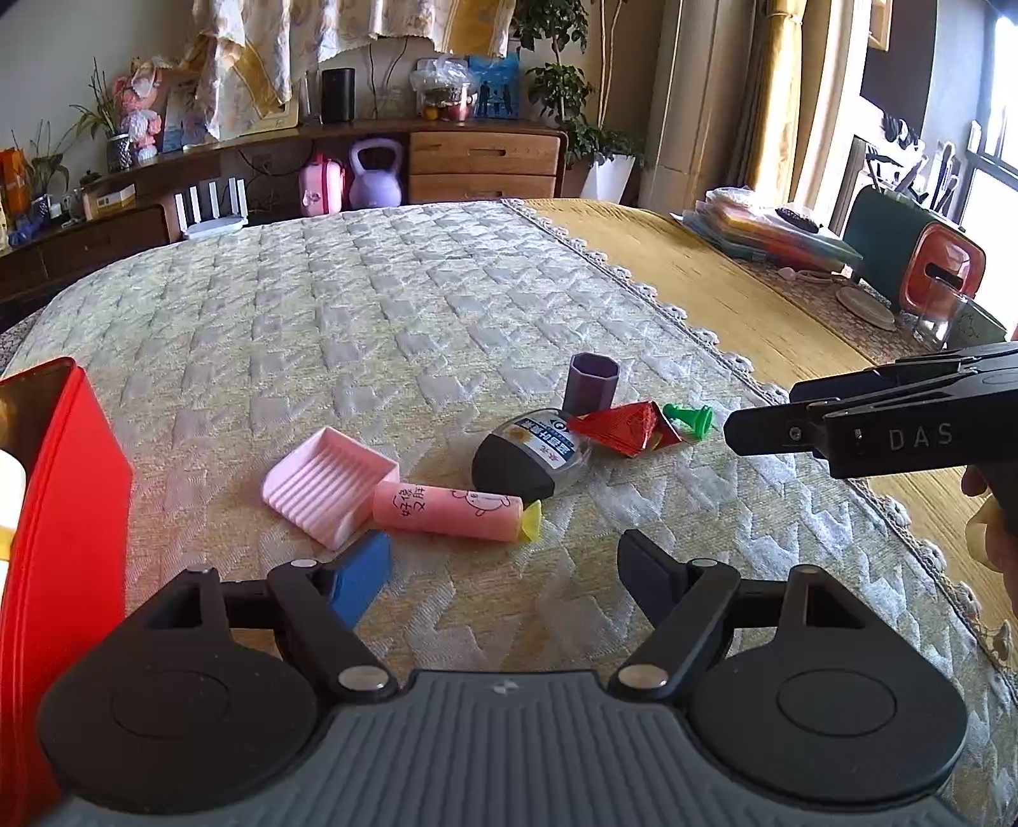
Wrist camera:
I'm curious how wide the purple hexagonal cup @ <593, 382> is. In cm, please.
2.1
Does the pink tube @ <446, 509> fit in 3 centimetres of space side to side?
yes
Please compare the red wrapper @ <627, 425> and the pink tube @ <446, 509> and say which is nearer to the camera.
pink tube
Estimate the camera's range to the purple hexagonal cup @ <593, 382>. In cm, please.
19.5
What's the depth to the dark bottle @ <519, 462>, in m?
0.183
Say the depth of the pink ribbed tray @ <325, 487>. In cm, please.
18.0
